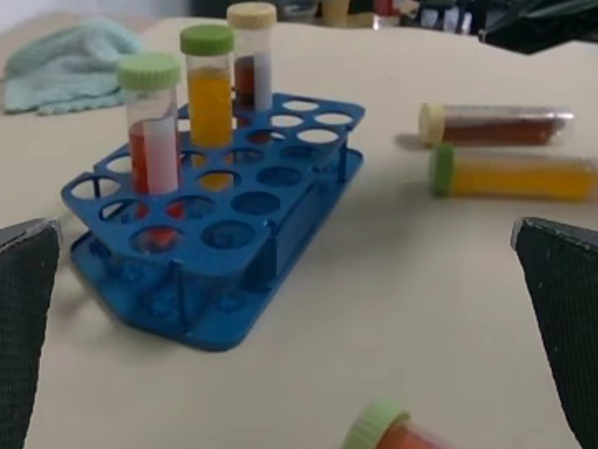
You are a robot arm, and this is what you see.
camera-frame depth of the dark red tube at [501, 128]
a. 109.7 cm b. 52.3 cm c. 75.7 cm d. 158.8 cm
b.
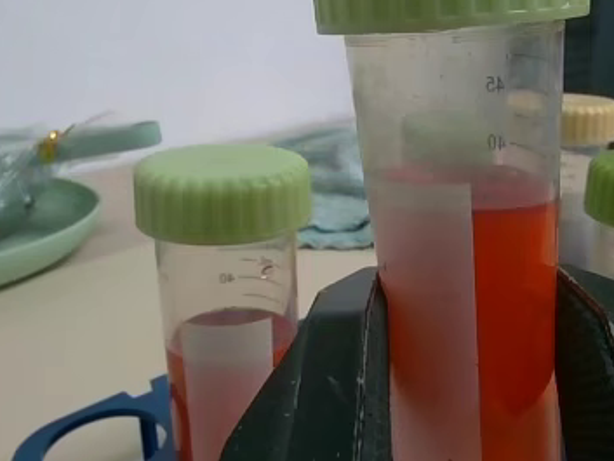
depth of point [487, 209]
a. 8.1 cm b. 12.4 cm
a.
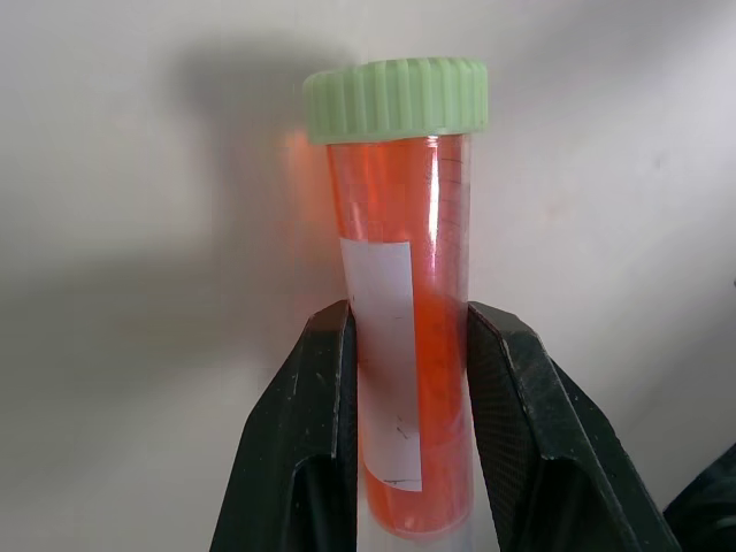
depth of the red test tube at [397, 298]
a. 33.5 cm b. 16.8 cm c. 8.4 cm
c.
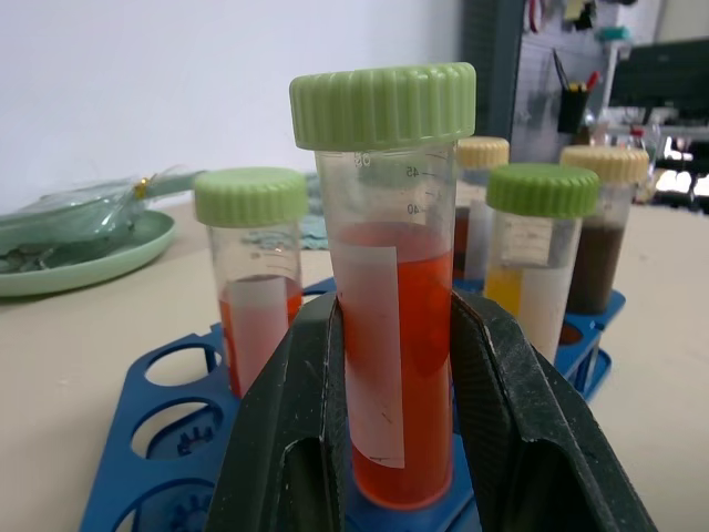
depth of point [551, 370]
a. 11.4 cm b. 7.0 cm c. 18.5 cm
b.
